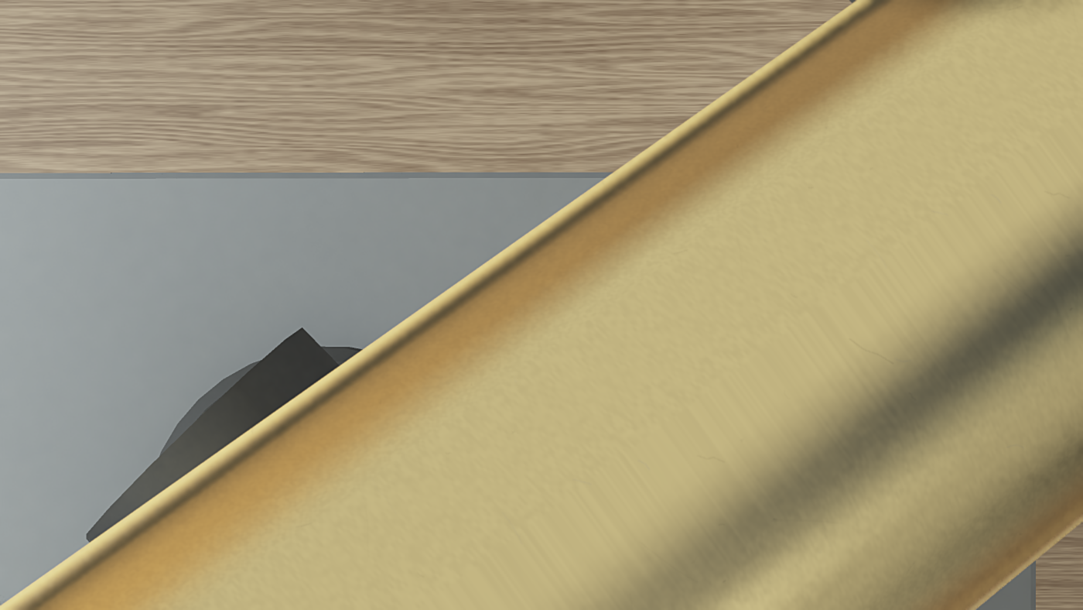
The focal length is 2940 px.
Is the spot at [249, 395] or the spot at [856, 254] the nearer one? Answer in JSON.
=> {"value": "spot at [856, 254]"}
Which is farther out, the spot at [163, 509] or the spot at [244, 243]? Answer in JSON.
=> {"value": "spot at [244, 243]"}
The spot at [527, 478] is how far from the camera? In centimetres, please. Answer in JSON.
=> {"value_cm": 30.6}
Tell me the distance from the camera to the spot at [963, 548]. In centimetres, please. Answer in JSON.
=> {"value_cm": 32.7}
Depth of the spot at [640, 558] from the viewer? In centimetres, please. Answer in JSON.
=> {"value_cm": 30.6}
